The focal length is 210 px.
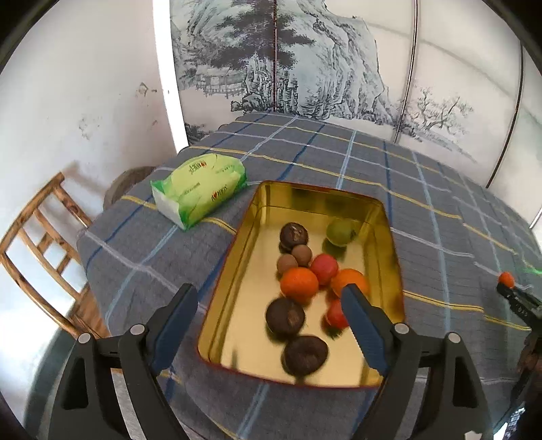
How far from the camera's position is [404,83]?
1.572 ft

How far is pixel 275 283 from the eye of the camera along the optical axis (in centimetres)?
23.1

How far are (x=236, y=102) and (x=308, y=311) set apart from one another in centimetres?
85.9

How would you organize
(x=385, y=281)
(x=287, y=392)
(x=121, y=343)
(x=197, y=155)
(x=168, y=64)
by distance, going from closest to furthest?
(x=121, y=343) < (x=287, y=392) < (x=385, y=281) < (x=197, y=155) < (x=168, y=64)

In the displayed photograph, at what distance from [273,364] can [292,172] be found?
0.33 m

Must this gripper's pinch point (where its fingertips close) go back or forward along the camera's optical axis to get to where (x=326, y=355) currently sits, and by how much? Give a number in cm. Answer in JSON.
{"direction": "forward", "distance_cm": 2.2}

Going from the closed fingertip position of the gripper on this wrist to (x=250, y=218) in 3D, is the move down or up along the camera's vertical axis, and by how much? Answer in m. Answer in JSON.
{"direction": "up", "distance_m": 0.049}

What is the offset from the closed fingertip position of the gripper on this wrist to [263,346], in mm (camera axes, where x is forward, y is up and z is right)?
(51, -79, -5)

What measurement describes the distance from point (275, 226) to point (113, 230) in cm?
27.2

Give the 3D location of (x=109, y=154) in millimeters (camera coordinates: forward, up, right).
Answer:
(660, 325, -691)

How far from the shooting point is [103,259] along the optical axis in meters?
0.24

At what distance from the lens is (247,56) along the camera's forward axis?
0.59 m

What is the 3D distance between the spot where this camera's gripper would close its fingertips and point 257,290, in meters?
0.10

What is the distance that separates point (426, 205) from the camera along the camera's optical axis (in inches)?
13.24

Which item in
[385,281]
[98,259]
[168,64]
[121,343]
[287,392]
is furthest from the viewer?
[168,64]

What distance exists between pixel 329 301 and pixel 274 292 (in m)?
0.06

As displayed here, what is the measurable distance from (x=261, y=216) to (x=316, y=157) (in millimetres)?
230

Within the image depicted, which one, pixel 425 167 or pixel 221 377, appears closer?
pixel 221 377

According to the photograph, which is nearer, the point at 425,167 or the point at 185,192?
the point at 185,192

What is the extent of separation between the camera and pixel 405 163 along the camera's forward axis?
1.504 feet

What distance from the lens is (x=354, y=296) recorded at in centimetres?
9.2

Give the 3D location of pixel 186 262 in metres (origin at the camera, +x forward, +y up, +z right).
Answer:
(0.237, -0.039, -0.100)

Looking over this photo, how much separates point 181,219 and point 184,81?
86.5 centimetres

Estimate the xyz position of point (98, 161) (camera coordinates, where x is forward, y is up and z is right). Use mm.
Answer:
(618, 285, -718)

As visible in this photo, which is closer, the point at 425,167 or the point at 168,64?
the point at 425,167

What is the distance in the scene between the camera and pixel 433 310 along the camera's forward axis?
0.19 meters

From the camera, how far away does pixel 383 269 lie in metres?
0.22
